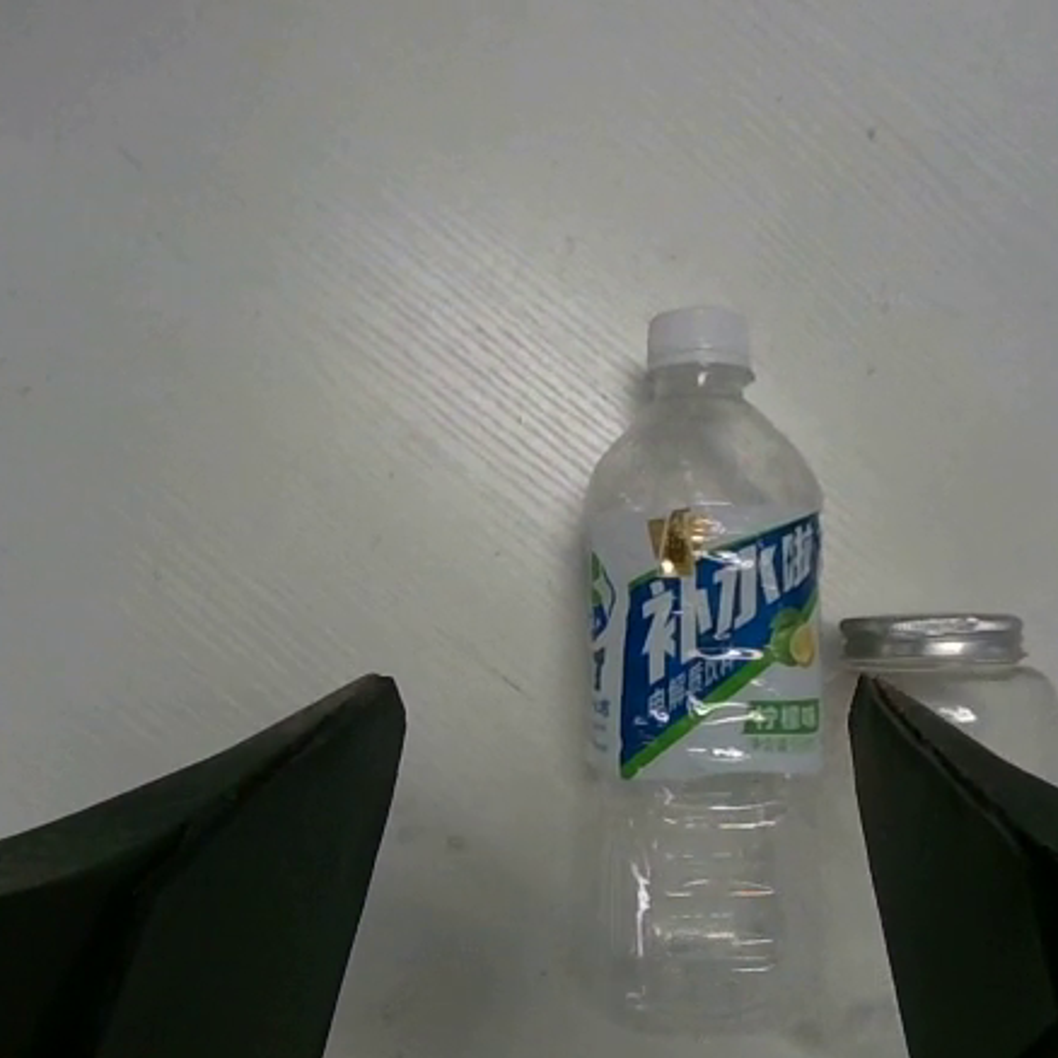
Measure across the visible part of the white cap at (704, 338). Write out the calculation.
True span ≈ 2.8 cm
Endpoints: (648, 338), (747, 338)
Apparent span = 747 − 648 = 99 px
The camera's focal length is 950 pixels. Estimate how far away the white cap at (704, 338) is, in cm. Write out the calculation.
Depth = focal length × true span ÷ apparent span = 950 × 2.8 ÷ 99 = 26.9 cm
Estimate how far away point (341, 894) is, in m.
0.124
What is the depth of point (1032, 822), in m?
0.090
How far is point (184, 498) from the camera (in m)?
0.289
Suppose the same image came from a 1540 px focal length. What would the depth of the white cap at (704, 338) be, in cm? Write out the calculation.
Depth = focal length × true span ÷ apparent span = 1540 × 2.8 ÷ 99 = 43.6 cm
